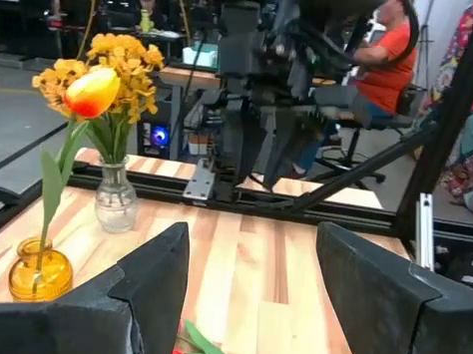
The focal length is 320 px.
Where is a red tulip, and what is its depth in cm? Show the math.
Pixel: (91, 94)
Edges: (71, 110), (117, 76)
Size in pixels = √((117 - 71)² + (110 - 76)²) = 57 px
True size ≈ 4.7 cm
Distance from the camera = focal length × true size / size in pixels = 320 × 4.7 / 57 = 26.4 cm
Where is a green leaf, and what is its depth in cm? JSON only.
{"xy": [73, 146], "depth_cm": 30.0}
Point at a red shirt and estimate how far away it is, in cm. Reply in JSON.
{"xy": [381, 85], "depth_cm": 220.2}
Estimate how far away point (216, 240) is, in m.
0.583
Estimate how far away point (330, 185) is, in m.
0.629
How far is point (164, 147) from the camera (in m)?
2.314
